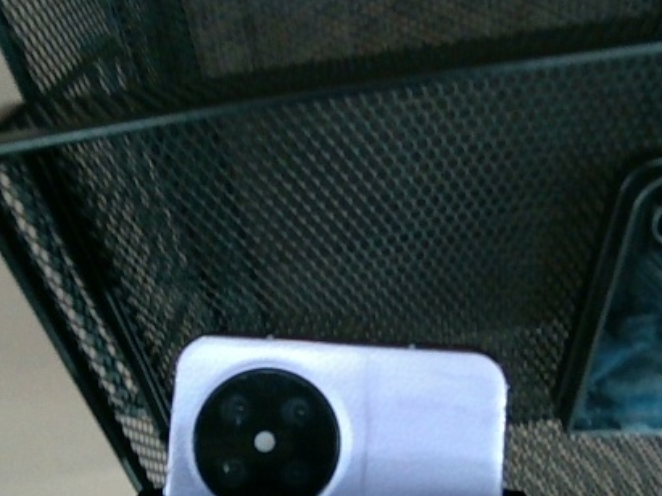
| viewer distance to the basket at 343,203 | 29.2 centimetres |
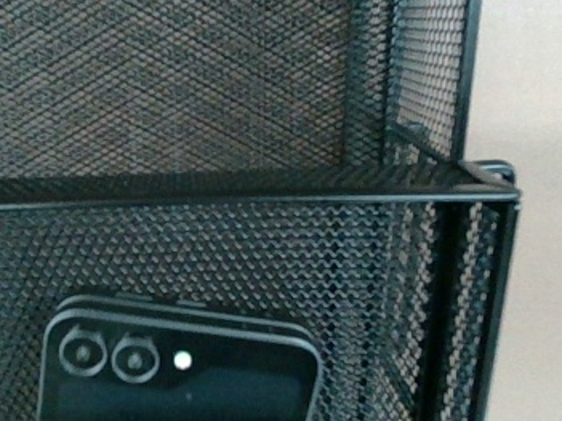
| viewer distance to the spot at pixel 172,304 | 16.2 centimetres |
